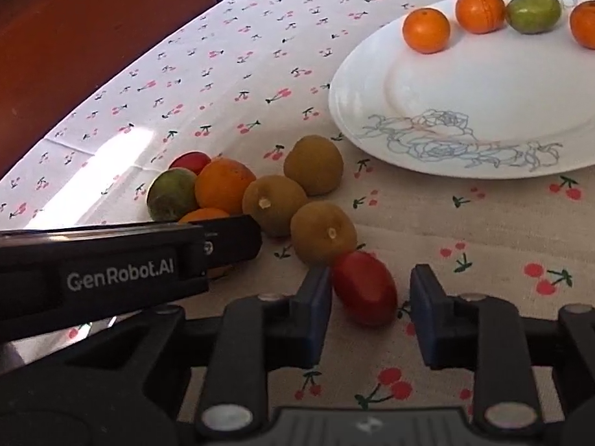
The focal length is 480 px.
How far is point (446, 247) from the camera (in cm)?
18.2
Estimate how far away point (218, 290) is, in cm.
19.5
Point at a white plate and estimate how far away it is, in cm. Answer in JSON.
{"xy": [505, 105], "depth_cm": 23.9}
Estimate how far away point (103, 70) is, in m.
0.432
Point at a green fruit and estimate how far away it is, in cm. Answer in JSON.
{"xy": [535, 11], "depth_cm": 27.4}
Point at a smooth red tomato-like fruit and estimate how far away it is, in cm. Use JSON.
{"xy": [365, 286], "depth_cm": 14.9}
